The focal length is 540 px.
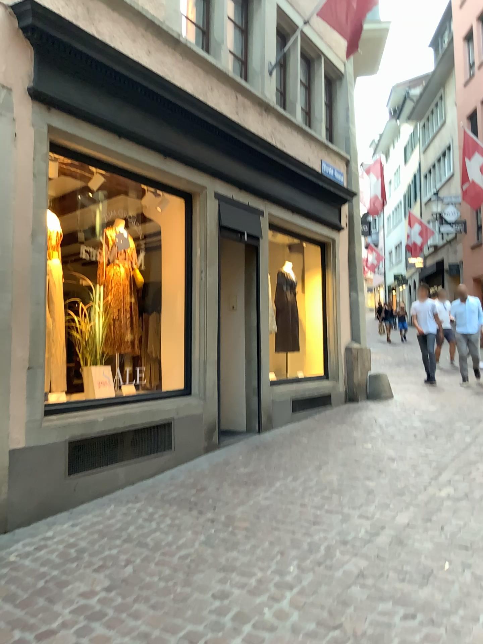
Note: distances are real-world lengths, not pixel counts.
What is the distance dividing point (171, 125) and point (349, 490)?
11.1 ft

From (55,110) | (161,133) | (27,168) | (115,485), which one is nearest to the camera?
(27,168)

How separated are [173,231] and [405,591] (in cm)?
338

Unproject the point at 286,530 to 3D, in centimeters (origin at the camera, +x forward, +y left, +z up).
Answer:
(328, -28, -132)

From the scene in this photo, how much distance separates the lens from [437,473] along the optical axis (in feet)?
14.2

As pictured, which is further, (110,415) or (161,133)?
(161,133)

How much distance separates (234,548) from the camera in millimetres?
3041

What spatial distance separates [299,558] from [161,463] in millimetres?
1967

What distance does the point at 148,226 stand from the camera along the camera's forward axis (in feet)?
15.7

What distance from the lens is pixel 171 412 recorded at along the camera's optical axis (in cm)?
473

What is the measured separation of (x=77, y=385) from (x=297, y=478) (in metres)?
1.97

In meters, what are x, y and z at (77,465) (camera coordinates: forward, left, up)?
(3.89, 1.18, -1.09)

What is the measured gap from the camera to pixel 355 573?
269cm

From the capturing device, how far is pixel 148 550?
9.93 feet

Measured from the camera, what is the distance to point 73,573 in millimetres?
2766

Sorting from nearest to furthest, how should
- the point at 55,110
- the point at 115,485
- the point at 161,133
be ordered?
1. the point at 55,110
2. the point at 115,485
3. the point at 161,133

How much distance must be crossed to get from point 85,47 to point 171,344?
242 cm

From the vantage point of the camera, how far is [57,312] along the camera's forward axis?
4477 millimetres

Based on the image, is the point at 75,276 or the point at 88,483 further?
the point at 75,276

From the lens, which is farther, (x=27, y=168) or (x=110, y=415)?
(x=110, y=415)

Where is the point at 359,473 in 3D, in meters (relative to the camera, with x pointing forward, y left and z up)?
(4.42, -0.98, -1.30)

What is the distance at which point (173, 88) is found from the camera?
4.66 meters

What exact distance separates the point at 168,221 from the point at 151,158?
57 cm
